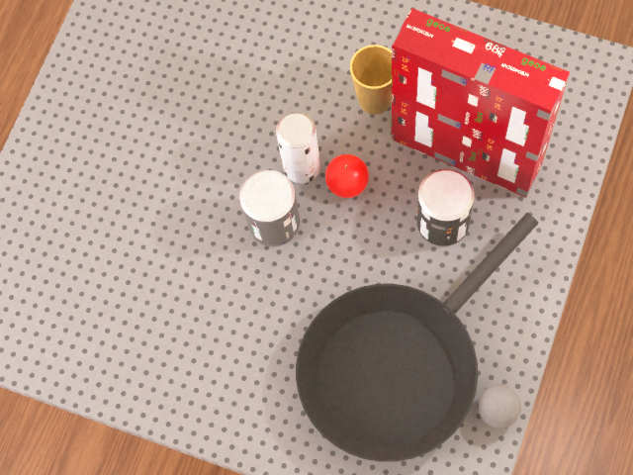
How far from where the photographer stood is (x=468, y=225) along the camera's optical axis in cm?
169.5

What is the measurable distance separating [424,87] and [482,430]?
0.459 m

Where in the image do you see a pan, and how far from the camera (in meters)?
(394, 364), 1.667 meters

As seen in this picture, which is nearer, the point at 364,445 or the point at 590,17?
the point at 364,445

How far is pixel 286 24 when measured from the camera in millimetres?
1855

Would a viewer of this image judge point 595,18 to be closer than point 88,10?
No

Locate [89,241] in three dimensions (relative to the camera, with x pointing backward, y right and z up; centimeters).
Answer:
(-175.5, -32.3, -0.6)

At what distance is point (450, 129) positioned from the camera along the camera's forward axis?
1.653 metres

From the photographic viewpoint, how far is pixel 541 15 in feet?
8.977

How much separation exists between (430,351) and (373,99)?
0.363 meters

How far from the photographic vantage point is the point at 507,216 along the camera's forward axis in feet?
5.687

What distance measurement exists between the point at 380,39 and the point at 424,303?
16.72 inches

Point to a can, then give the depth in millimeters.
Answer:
(299,147), 1644 millimeters

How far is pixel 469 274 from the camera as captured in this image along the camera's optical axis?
1.708 metres

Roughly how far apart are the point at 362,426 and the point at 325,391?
0.068 metres

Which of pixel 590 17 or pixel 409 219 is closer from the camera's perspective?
pixel 409 219

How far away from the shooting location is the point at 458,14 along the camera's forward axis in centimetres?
184.5

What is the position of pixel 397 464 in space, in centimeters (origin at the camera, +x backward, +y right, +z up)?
(-162.6, 10.6, -29.9)

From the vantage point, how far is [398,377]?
166.1 cm
